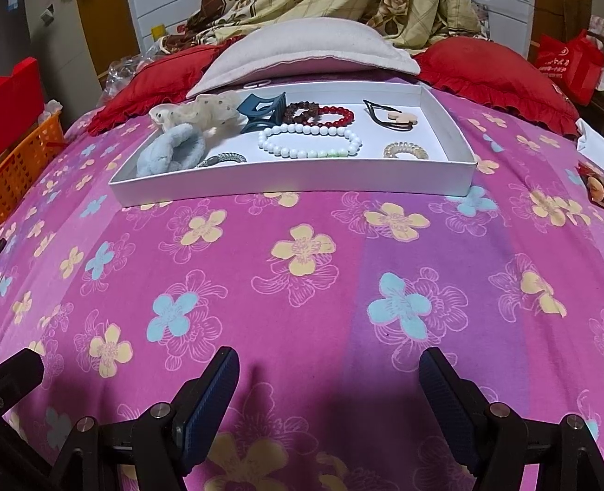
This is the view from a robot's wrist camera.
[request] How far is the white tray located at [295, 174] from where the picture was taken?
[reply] Roughly 0.218 m.
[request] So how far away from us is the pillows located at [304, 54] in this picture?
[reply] Around 0.419 m.
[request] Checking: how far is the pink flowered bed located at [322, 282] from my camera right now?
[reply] 0.166 m.
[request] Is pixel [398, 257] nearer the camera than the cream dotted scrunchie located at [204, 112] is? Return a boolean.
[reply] true
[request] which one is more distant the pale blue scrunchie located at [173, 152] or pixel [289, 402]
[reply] The pale blue scrunchie located at [173, 152] is the farther one.
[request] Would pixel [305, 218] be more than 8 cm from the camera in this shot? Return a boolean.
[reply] true
